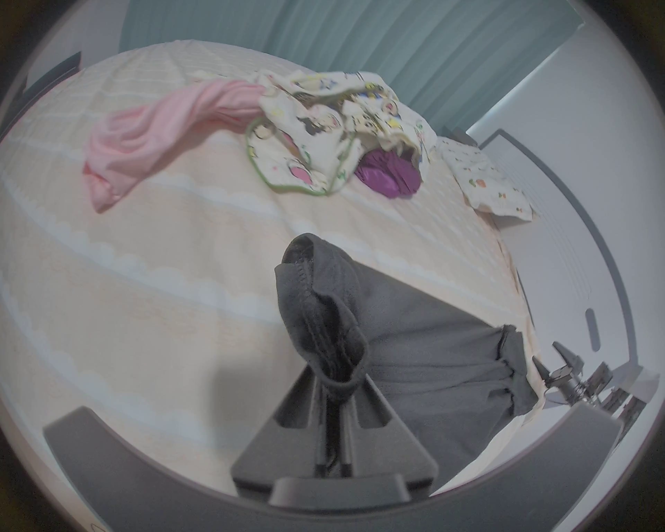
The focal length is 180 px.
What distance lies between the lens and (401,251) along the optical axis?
0.683ft

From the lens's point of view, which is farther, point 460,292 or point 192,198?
point 460,292

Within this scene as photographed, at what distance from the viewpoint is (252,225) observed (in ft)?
0.425

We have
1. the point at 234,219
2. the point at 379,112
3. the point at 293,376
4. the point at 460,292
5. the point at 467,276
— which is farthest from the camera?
the point at 467,276

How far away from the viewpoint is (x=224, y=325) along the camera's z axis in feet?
0.308

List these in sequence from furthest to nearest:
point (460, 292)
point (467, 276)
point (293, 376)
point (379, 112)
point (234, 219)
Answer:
point (467, 276), point (460, 292), point (379, 112), point (234, 219), point (293, 376)

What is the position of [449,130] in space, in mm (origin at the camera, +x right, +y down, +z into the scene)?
(965, -1121, 1091)

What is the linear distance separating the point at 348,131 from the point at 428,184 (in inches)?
12.66

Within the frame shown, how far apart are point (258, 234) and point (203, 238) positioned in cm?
4.0

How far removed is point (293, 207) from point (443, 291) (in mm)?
217

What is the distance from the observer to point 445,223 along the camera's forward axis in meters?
0.337

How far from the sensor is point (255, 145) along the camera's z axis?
167 mm

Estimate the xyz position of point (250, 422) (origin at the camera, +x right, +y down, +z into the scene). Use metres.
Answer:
(-0.046, 0.088, 0.076)

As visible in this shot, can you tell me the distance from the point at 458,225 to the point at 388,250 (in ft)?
1.067

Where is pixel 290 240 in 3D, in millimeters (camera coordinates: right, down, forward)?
(-34, -21, 142)

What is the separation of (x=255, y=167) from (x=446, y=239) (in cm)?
32.8

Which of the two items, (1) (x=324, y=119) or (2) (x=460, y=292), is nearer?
(1) (x=324, y=119)

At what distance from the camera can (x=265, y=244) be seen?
0.423 feet

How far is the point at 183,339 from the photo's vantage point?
7.9 cm

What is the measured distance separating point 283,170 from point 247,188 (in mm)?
43

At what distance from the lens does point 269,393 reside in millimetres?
89

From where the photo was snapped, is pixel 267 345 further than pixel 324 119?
No

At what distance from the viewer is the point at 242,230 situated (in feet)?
0.406
